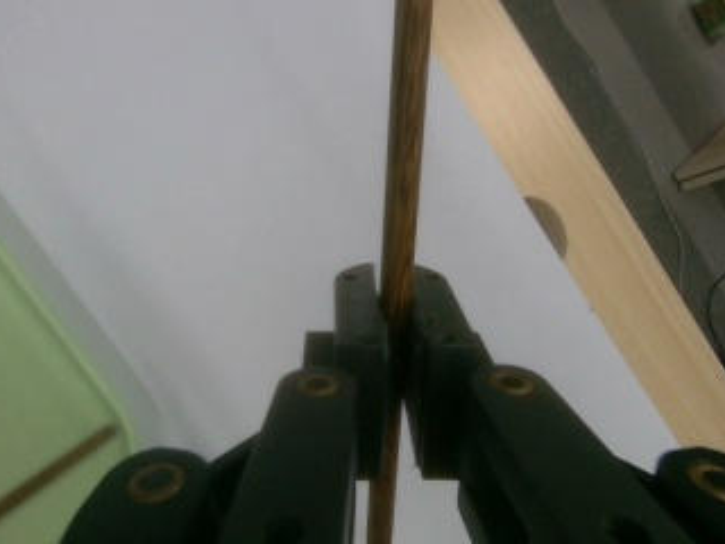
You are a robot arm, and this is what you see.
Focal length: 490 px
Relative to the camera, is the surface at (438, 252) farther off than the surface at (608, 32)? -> no
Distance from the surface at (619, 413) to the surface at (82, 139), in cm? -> 29.6
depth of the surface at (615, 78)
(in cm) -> 127.1
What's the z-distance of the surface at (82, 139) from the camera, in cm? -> 19.1
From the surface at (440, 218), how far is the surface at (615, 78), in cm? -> 127.0
